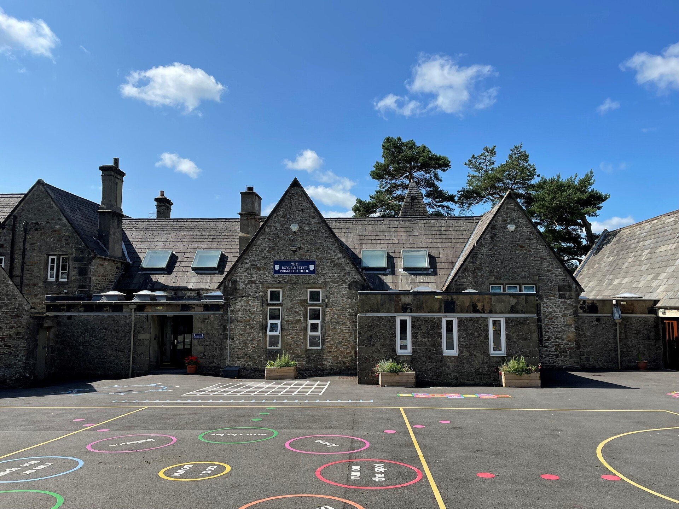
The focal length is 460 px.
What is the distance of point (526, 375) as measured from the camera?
708 inches

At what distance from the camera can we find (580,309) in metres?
22.8

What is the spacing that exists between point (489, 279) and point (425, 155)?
27.3 metres

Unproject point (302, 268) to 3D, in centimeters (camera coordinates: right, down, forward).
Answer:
(-184, 68, 2270)

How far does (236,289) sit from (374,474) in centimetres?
1595

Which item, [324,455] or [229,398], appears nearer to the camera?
[324,455]

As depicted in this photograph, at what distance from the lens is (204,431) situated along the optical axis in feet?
36.5

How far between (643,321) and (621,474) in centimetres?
1762

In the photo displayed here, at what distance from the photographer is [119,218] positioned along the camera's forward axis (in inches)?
1036

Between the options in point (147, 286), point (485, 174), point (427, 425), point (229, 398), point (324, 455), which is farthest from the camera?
point (485, 174)

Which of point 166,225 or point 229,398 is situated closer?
point 229,398

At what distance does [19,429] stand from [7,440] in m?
1.21

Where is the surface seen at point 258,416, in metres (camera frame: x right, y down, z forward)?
(-2.26, 4.51, 12.72)

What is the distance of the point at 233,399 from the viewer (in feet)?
50.7

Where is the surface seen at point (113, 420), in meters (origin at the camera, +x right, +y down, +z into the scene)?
(-6.15, 4.51, 12.42)

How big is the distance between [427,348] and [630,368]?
11400mm

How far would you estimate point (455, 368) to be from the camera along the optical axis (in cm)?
1862

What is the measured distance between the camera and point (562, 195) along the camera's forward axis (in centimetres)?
3781

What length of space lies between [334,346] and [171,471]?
1416 cm

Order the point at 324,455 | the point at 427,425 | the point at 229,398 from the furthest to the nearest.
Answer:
the point at 229,398, the point at 427,425, the point at 324,455

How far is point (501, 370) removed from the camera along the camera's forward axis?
18.3m

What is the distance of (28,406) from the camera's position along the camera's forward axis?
1486 cm

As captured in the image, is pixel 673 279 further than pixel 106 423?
Yes
